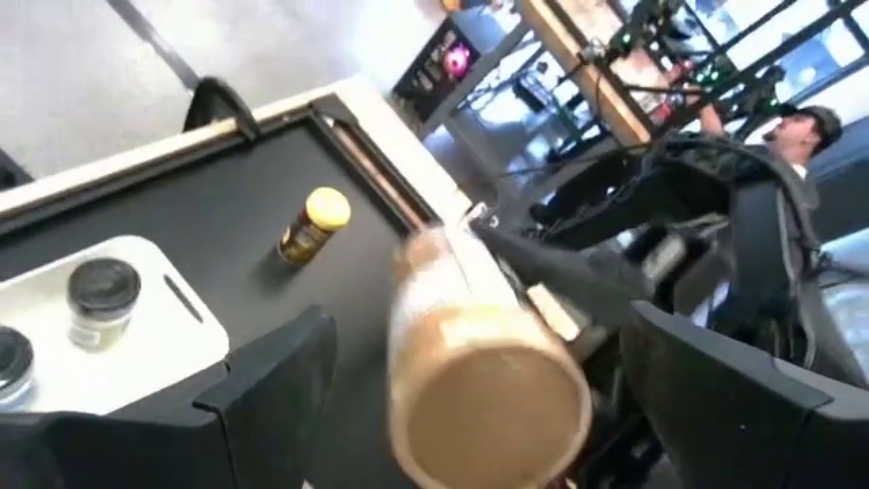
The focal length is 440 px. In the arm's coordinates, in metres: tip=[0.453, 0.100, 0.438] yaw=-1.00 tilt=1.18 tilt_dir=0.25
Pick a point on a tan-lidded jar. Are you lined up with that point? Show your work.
Tan-lidded jar: pixel (490, 398)
Going straight down, the gripper lands at: (443, 348)
Gap right in the image ≈ 0.020 m
Gap up in the image ≈ -0.008 m
Image right, in the arm's axes = (cos(yaw), sin(yaw)) = (cos(-1.00), sin(-1.00)) = (0.540, -0.841)
Image up, in the arm's axes = (-sin(yaw), cos(yaw)) = (0.841, 0.540)
Move = gap right · image right + gap up · image up = 0.020 · (0.540, -0.841) + (-0.008) · (0.841, 0.540) = (0.004, -0.021) m
Target = tip + move = (0.453, 0.100) + (0.004, -0.021) = (0.457, 0.079) m
Distance to move = √(0.004² + (-0.021)²) = 0.021 m
Lined up (within 0.02 m)? 0.021 ≥ 0.02, so no
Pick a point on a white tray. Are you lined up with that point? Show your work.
White tray: pixel (170, 345)
Going straight down, the gripper lands at: (443, 348)
Gap right in the image ≈ -0.045 m
Gap up in the image ≈ 0.152 m
Image right, in the arm's axes = (cos(yaw), sin(yaw)) = (cos(-1.00), sin(-1.00)) = (0.540, -0.841)
Image up, in the arm's axes = (-sin(yaw), cos(yaw)) = (0.841, 0.540)
Move = gap right · image right + gap up · image up = -0.045 · (0.540, -0.841) + 0.152 · (0.841, 0.540) = (0.104, 0.120) m
Target = tip + move = (0.453, 0.100) + (0.104, 0.120) = (0.557, 0.220) m
Distance to move = √(0.104² + 0.120²) = 0.159 m
Lined up (within 0.02 m)? 0.159 ≥ 0.02, so no
